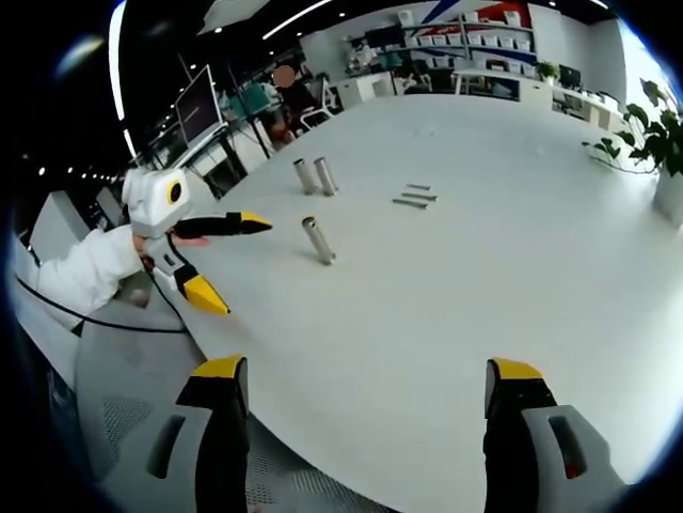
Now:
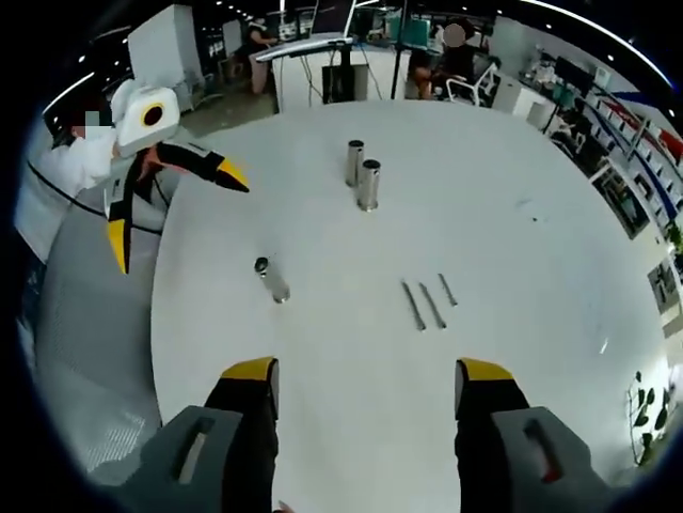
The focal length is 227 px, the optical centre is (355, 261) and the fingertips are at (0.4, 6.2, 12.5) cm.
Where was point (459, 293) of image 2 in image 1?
[426, 183]
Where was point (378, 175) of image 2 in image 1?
[327, 164]
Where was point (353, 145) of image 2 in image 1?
[298, 162]
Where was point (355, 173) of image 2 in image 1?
[310, 183]
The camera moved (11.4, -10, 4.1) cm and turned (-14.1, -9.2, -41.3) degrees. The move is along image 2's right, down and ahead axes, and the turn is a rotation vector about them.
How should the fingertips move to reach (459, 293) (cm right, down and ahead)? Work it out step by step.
Same point in image 1: (426, 183)
Lens distortion: small
With the camera's turn undone = (426, 183) rotated by (14.1, 9.2, 41.3) degrees = (537, 205)
Shift in y = 205 - 293 = -88 px
Pixels from centre = 205 - 261 = -56 px
Depth = (focal length * move down - pixels from centre * move ahead) / shift = (227 * (-10) - (-56) * 4.1) / (-88) = (-2270 - (-229.6)) / (-88) = -2040.4 / (-88) = 23.2 cm
Right of the camera ~ 11.5 cm
Down from the camera ~ 3.5 cm
From the fingertips = (right, down, depth) - fingertips = (11.5, 3.5, 23.2) - (0.4, 6.2, 12.5) = (11.1, -2.7, 10.7) cm
If I closed now, would that point be between the fingertips? no
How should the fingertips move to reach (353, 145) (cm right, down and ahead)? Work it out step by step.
Same point in image 1: (298, 162)
Lens distortion: small
With the camera's turn undone = (298, 162) rotated by (14.1, 9.2, 41.3) degrees = (440, 88)
Shift in x = 440 - 353 = 87 px
Pixels from centre = 440 - 355 = 85 px
Depth = (focal length * move right - pixels from centre * move ahead) / shift = (227 * 11.4 - 85 * 4.1) / 87 = (2587.8 - 348.5) / 87 = 2239.3 / 87 = 25.7 cm
Right of the camera ~ -0.2 cm
Down from the camera ~ -14.4 cm
From the fingertips = (right, down, depth) - fingertips = (-0.2, -14.4, 25.7) - (0.4, 6.2, 12.5) = (-0.6, -20.6, 13.2) cm
If I closed now, would that point be between the fingertips? no
